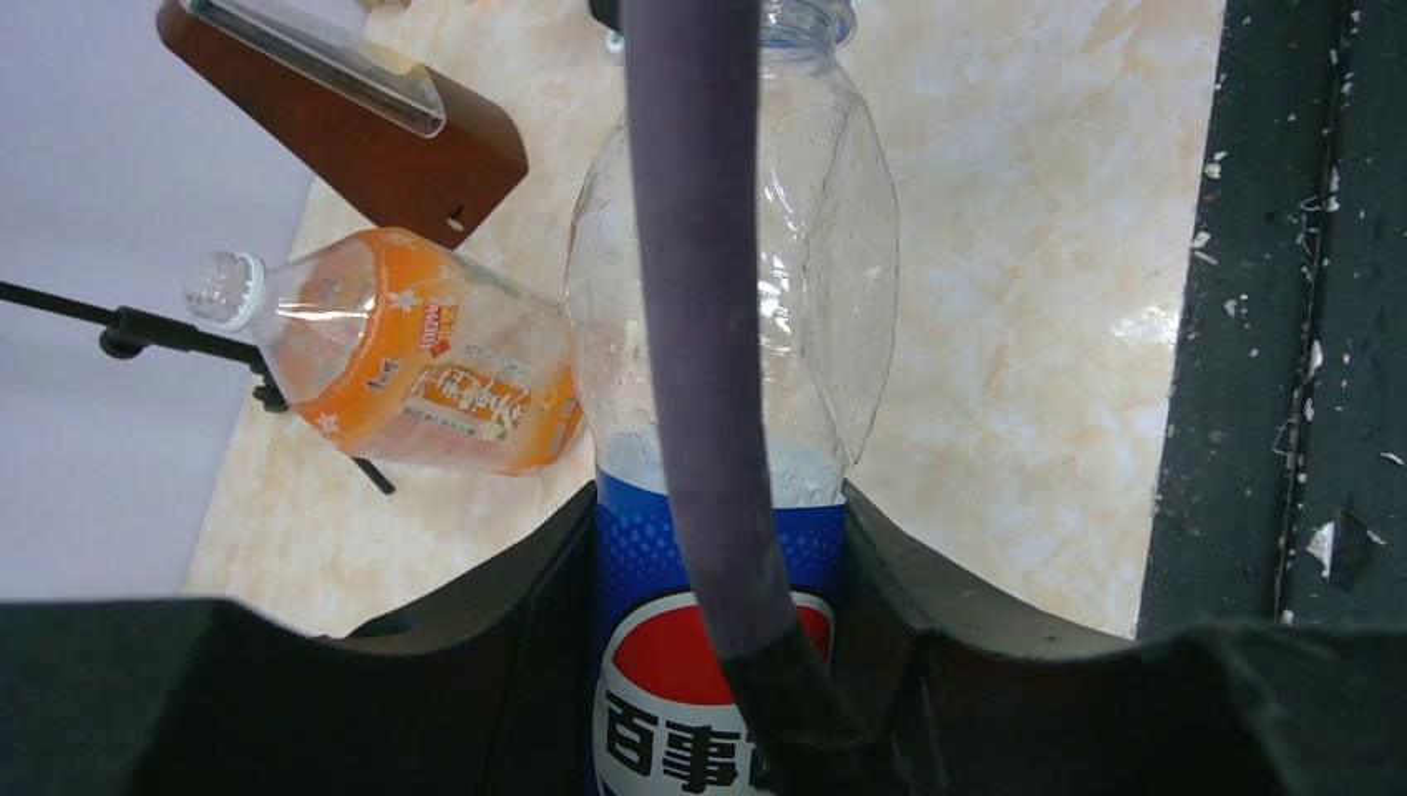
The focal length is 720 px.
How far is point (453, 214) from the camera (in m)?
0.50
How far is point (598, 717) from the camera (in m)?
0.11
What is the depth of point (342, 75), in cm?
41.9
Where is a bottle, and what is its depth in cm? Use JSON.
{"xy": [417, 349], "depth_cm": 30.9}
